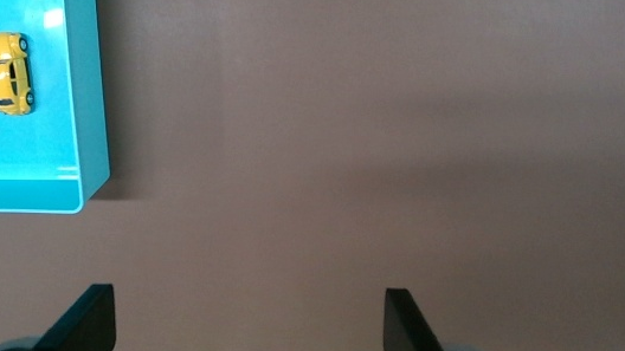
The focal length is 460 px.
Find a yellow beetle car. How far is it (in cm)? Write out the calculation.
Location: (6, 73)
Opposite edges: (2, 32), (11, 113)
Span in the image = √((11 - 2)² + (113 - 32)²) = 81 px
True span ≈ 10.2 cm
Depth = focal length × true span / span in the image = 460 × 10.2 / 81 = 57.9 cm
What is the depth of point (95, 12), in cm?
56.9
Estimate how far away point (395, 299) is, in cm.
14.1
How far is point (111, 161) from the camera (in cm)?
61.5
